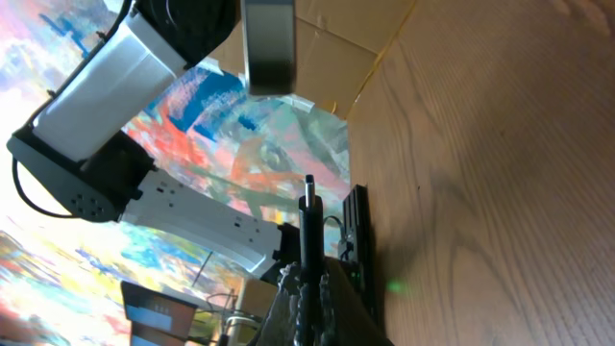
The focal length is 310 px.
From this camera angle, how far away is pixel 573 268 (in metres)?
0.23

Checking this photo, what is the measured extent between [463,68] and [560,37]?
14.0 centimetres

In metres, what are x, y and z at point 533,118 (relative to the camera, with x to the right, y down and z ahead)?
(0.224, -0.052, 0.302)

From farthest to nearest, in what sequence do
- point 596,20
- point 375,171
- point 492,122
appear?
point 375,171
point 492,122
point 596,20

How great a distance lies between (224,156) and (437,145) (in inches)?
31.35

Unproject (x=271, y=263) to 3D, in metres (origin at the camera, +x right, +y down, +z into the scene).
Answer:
(-0.044, 0.122, 0.413)

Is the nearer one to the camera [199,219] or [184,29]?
[184,29]

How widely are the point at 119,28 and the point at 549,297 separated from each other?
38.1 centimetres

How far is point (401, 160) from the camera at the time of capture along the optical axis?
1.721ft

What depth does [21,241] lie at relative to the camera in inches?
63.84

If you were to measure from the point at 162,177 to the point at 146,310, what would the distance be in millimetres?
1484

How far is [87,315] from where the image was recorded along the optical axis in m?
2.09

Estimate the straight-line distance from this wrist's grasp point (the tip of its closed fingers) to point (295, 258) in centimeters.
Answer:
34.3

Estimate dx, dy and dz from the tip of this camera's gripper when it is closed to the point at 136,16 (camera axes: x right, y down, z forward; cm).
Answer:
(-11.9, -14.4, 12.4)

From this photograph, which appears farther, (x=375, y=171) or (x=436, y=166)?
(x=375, y=171)

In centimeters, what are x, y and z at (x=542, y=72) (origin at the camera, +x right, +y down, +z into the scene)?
(23.9, -10.0, 31.1)

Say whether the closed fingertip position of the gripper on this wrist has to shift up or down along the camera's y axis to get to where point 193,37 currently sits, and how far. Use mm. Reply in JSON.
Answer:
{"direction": "up", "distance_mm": 131}

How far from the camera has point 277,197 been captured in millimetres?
1193

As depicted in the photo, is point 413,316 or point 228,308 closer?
point 413,316

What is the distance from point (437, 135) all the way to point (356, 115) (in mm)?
407

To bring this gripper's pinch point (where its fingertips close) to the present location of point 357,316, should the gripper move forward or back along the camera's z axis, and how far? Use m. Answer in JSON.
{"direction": "back", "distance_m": 0.032}

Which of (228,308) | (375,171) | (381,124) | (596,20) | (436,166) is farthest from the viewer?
(228,308)

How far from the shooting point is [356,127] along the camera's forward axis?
80.5 cm

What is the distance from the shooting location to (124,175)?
357 mm

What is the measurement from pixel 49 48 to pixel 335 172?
3.069ft

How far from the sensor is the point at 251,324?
1.41 m

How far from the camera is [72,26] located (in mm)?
844
